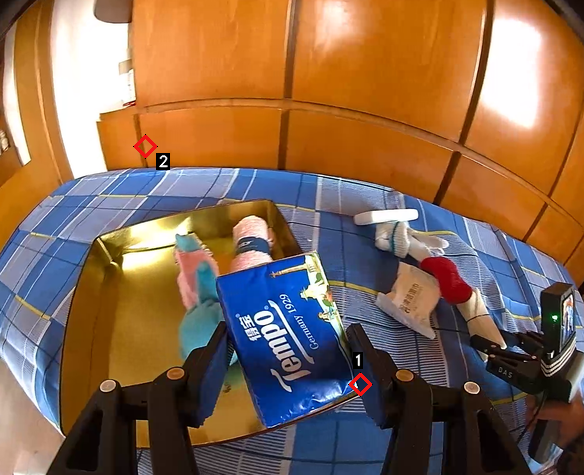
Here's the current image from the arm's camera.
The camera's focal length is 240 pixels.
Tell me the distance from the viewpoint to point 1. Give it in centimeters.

8.2 cm.

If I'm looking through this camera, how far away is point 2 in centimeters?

52.0 cm.

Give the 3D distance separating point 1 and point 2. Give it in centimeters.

67.4 cm.

